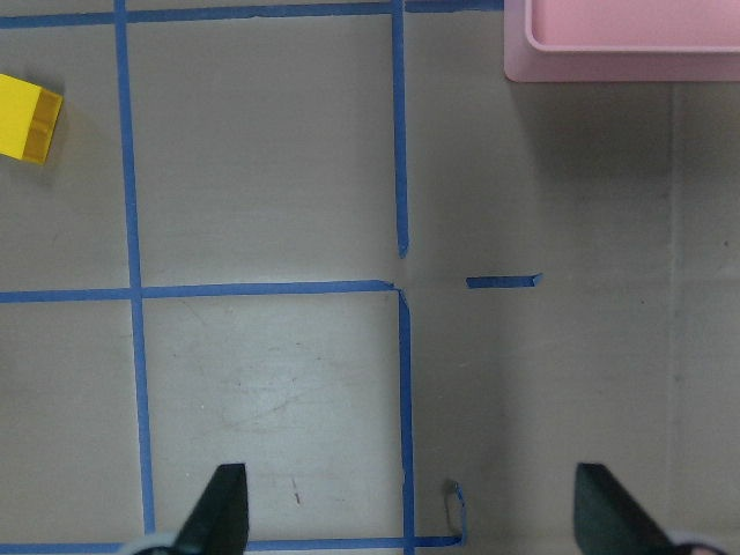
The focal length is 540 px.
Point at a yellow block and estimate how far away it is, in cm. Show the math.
Position in the image: (27, 118)
Edges: (11, 158), (33, 83)
Size in pixels = sqrt((33 - 11)^2 + (158 - 83)^2) = 78 px
Actual size ≈ 6.4 cm
Distance from the camera = focal length * actual size / size in pixels = 540 * 6.4 / 78 = 44.3 cm
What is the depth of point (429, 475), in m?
0.492
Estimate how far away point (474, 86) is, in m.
0.466
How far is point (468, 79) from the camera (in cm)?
46.5
